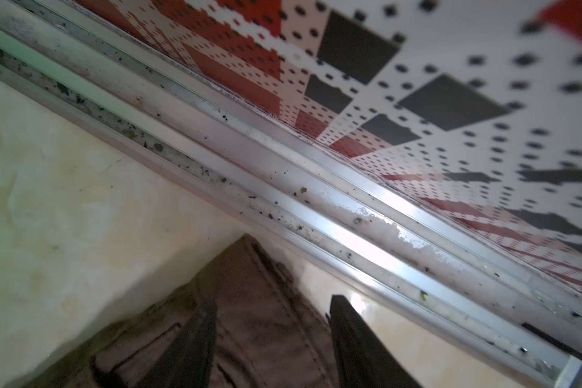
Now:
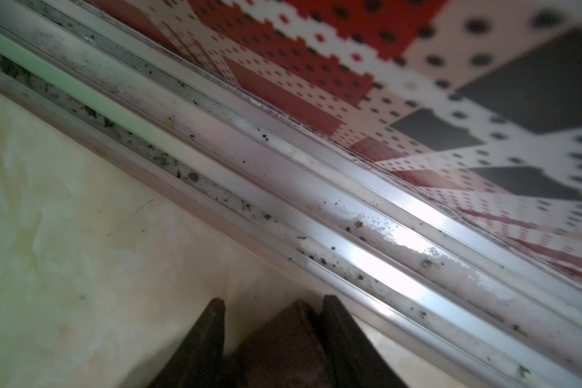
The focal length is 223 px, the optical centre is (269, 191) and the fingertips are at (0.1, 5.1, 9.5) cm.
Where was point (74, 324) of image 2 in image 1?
[47, 271]
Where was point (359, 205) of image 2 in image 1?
[304, 174]
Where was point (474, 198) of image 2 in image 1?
[381, 159]
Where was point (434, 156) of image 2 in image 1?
[340, 120]
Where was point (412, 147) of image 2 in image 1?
[325, 113]
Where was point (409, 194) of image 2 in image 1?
[345, 165]
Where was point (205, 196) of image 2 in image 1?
[169, 162]
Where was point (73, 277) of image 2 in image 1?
[47, 230]
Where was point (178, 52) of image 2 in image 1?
[145, 41]
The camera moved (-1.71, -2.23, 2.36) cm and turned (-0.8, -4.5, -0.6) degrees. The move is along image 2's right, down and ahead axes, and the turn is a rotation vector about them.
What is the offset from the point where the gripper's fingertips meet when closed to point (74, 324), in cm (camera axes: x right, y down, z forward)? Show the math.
Same point in image 1: (47, 271)
Lens distortion: small
Without the rotation = (47, 271) rotated by (0.8, 4.5, 0.6) degrees = (80, 260)
Parallax in y = 260 − 324 = -64 px
Pixels from centre = 260 − 191 = 69 px
Depth = (focal length × move down − pixels from centre × move ahead) / parallax = (223 × (-2.23) − 69 × 2.36) / (-64) = (-497.29 − 162.84) / (-64) = -660.13 / (-64) = 10.3 cm
Right of the camera ≈ -9.1 cm
Down from the camera ≈ 5.8 cm
From the fingertips = (right, down, depth) − fingertips = (-9.1, 5.8, 10.3) − (0.1, 5.1, 9.5) = (-9.2, 0.7, 0.8) cm
Is that point where the fingertips would close? no
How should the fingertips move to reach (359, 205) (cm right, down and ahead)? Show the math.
Same point in image 1: (304, 174)
Lens distortion: small
Without the rotation = (304, 174) rotated by (0.8, 4.5, 0.6) degrees = (322, 171)
Parallax in x = 322 − 359 = -37 px
Pixels from centre = 322 − 269 = 53 px
Depth = (focal length × move right − pixels from centre × move ahead) / parallax = (223 × (-1.71) − 53 × 2.36) / (-37) = (-381.33 − 125.08) / (-37) = -506.41 / (-37) = 13.7 cm
Right of the camera = (x − centre x) × depth / focal length = (359 − 269) × 13.7 / 223 = 5.5 cm
Down from the camera = (y − centre y) × depth / focal length = (205 − 191) × 13.7 / 223 = 0.9 cm
From the fingertips = (right, down, depth) − fingertips = (5.5, 0.9, 13.7) − (0.1, 5.1, 9.5) = (5.4, -4.2, 4.2) cm
Is that point where the fingertips would close? no
